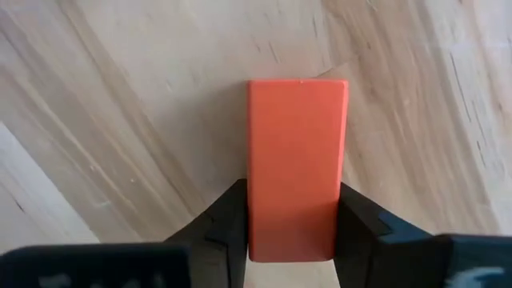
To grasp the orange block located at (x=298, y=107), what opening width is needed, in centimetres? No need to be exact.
approx. 3cm
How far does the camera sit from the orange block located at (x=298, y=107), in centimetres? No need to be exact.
approx. 7cm
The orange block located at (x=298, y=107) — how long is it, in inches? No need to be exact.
approx. 2in
